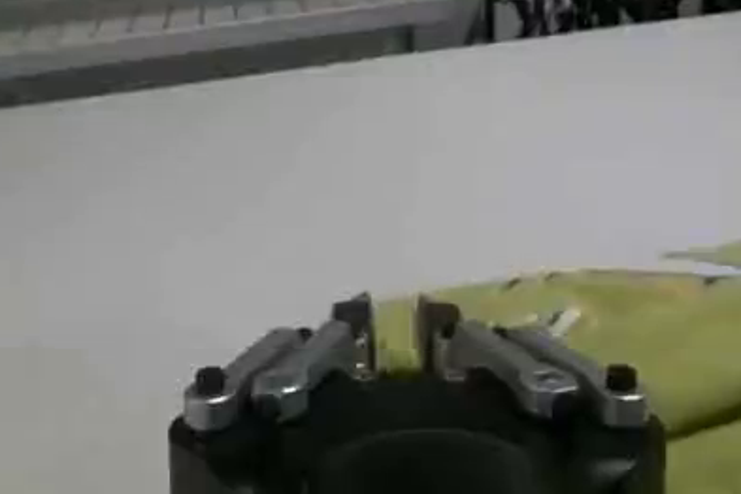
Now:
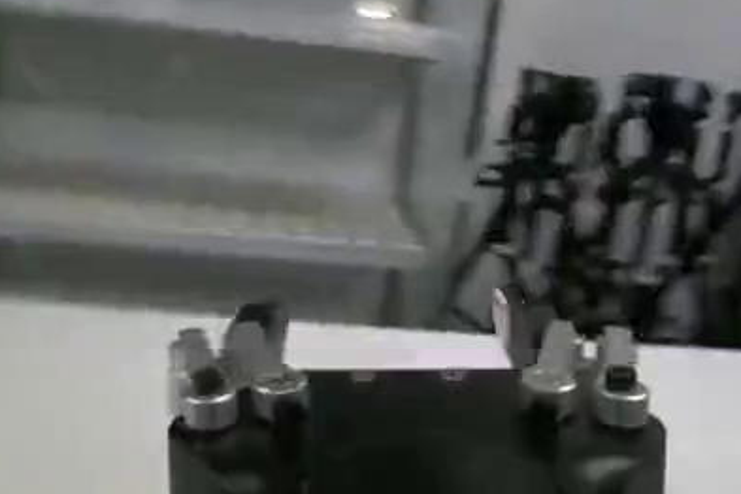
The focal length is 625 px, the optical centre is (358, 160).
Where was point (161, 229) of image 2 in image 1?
[179, 33]
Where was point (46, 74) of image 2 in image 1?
out of view
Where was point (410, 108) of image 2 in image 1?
out of view
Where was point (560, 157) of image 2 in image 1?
out of view
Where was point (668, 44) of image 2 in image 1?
out of view
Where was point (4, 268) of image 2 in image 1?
hidden
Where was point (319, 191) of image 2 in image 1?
out of view
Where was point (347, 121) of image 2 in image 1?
out of view
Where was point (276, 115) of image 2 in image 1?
out of view
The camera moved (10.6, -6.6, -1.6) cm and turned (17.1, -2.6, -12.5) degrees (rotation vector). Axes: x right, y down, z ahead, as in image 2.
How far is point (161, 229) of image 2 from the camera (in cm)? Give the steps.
Same point in image 1: (179, 33)
Lens distortion: small
Corrected for the turn = (179, 33) rotated by (-17.1, 2.6, 12.5) degrees = (224, 189)
Parallax in x = 224 - 161 = 63 px
Pixels from centre = 224 - 358 = -134 px
Depth = (focal length * move right - pixels from centre * move ahead) / parallax = (625 * 10.6 - (-134) * (-1.6)) / 63 = (6625 - 214.4) / 63 = 6410.6 / 63 = 101.8 cm
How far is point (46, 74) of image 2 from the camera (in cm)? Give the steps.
Same point in image 1: out of view, so can't triangulate
Estimated depth ≈ 130.8 cm
